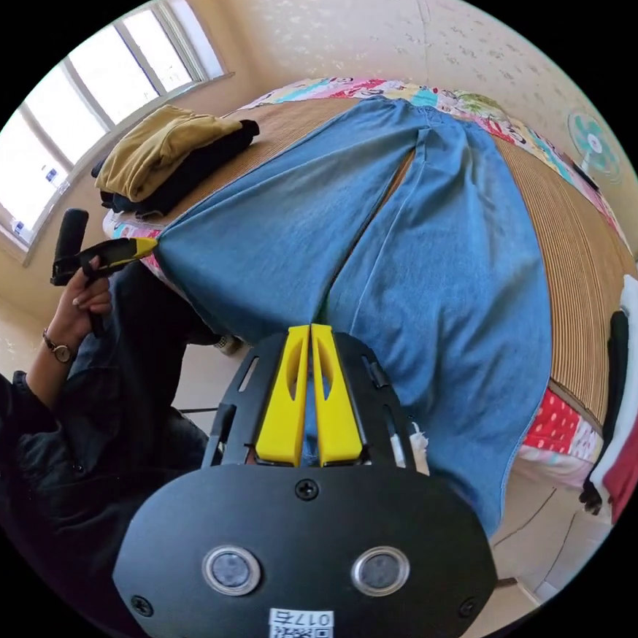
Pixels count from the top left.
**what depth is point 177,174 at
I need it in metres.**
0.310 m.

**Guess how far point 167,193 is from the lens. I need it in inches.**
12.5 in.

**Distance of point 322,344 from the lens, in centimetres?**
10.5 cm.

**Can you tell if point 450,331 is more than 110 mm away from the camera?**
Yep.

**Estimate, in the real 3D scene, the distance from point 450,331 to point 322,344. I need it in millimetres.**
126 mm.

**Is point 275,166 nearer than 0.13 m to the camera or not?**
Nope.

